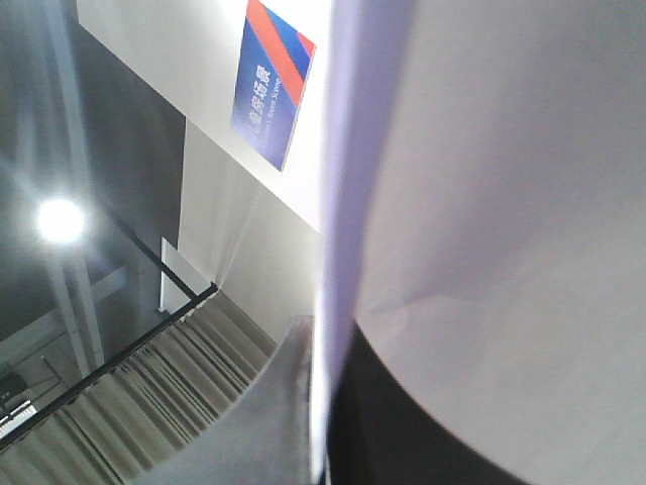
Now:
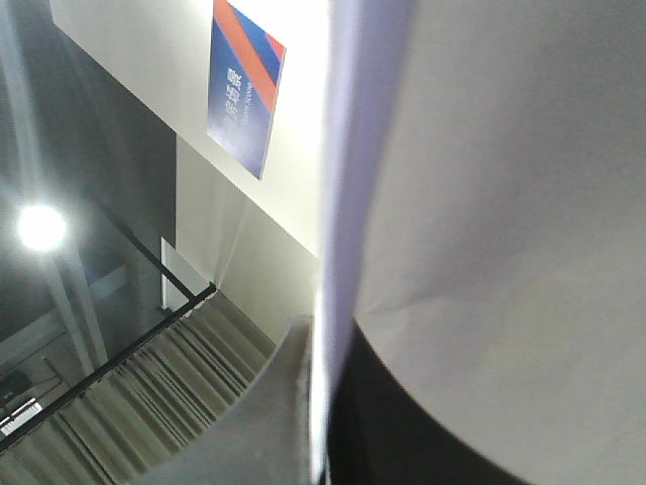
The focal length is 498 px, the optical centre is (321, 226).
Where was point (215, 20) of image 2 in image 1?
[248, 20]
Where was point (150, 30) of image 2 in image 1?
[180, 30]
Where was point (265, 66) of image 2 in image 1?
[295, 63]
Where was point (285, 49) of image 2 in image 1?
[315, 46]
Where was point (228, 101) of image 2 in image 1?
[255, 96]
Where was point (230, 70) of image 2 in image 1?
[259, 66]
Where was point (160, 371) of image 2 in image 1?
[164, 368]
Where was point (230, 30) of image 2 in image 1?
[262, 29]
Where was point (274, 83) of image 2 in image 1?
[302, 78]
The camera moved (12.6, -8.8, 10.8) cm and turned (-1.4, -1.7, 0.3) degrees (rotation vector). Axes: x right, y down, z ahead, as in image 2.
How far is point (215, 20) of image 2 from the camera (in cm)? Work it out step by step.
Same point in image 1: (248, 20)
Lens distortion: small
Without the rotation = (248, 20) rotated by (1.4, 1.7, -0.3) degrees = (261, 7)
Disparity in x = 261 - 215 = 46 px
Pixels from centre = 261 - 321 = -60 px
Depth = (focal length · move right - pixels from centre · move ahead) / disparity = (498 · 12.6 - (-60) · 10.8) / 46 = (6274.8 - (-648)) / 46 = 6922.8 / 46 = 150.5 cm
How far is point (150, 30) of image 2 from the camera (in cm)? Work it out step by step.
Same point in image 1: (180, 30)
Lens distortion: small
Without the rotation = (180, 30) rotated by (1.4, 1.7, -0.3) degrees = (193, 18)
Disparity in x = 193 - 150 = 43 px
Pixels from centre = 193 - 321 = -128 px
Depth = (focal length · move right - pixels from centre · move ahead) / disparity = (498 · 12.6 - (-128) · 10.8) / 43 = (6274.8 - (-1382.4)) / 43 = 7657.2 / 43 = 178.1 cm
